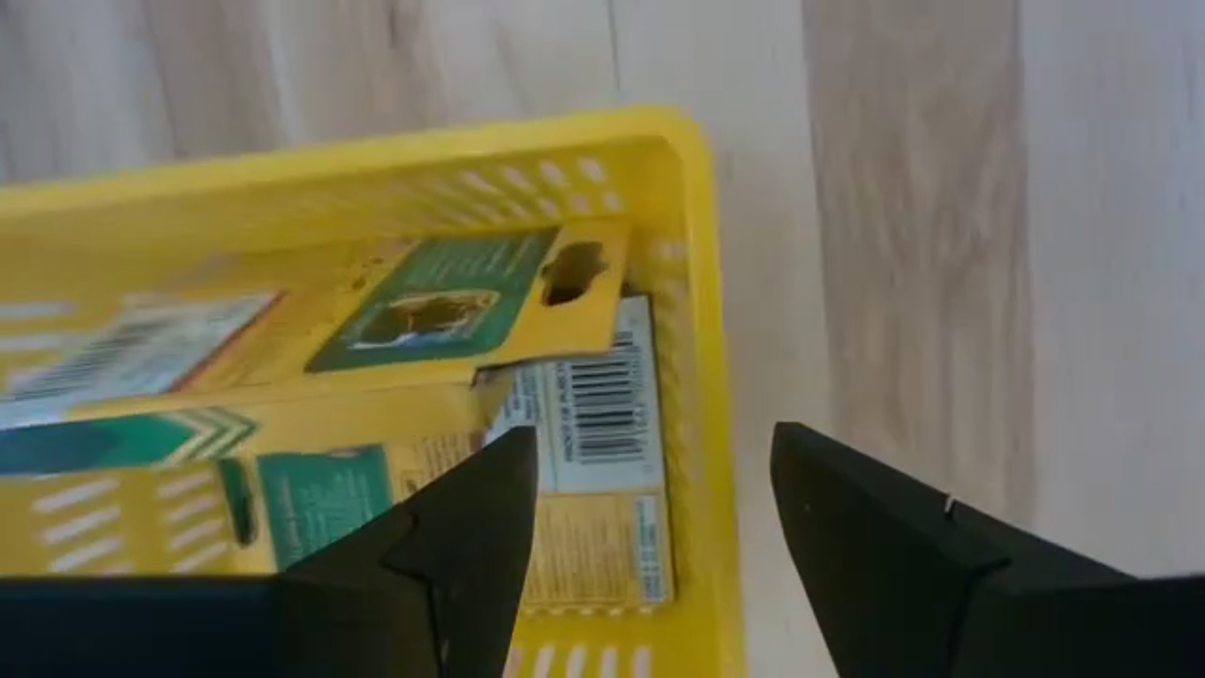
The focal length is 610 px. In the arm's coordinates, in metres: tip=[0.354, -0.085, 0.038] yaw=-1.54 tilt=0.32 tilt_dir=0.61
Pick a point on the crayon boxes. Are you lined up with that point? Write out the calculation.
Crayon boxes: pixel (377, 424)
Going straight down, the gripper lands at: (679, 403)
Error right in the image: about -0.039 m
Error up in the image: about 0.009 m (as if seen from straight overhead; perspective puts the point's pixel below the landing spot)
Image right, in the arm's axes = (cos(yaw), sin(yaw)) = (cos(-1.54), sin(-1.54)) = (0.031, -1.000)
Image up, in the arm's axes = (-sin(yaw), cos(yaw)) = (1.000, 0.031)
Move = error right * image right + error up * image up = -0.039 * (0.031, -1.000) + 0.009 * (1.000, 0.031) = (0.008, 0.039) m
New position = tip + move = (0.354, -0.085) + (0.008, 0.039) = (0.362, -0.046) m
Distance to move = sqrt(0.008^2 + 0.039^2) = 0.040 m
Lined up (within 0.02 m)? 0.040 >= 0.02, so no
